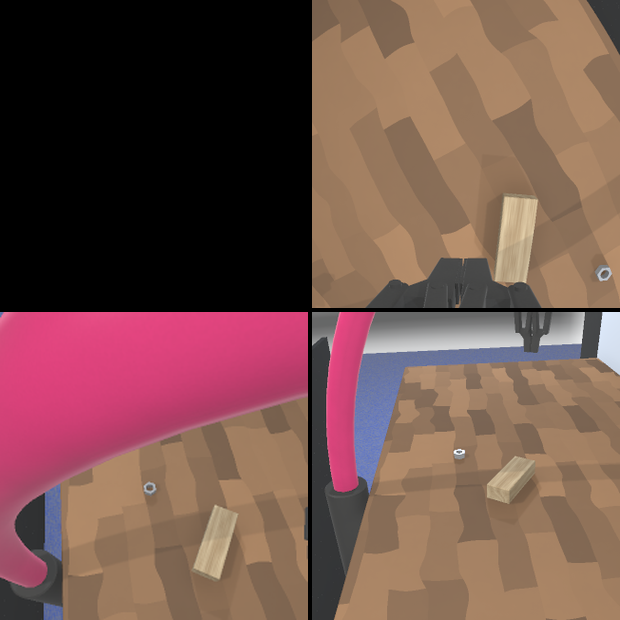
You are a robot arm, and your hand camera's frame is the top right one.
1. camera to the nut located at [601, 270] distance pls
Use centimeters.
It's 41.2 cm away.
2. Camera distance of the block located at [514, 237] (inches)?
15.8 in, roughly.
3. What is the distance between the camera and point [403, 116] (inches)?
That's 17.4 in.
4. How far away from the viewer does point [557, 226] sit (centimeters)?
42.9 cm from the camera.
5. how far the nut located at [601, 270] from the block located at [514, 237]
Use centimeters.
The distance is about 17.8 cm.
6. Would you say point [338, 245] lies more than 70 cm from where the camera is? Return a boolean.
false
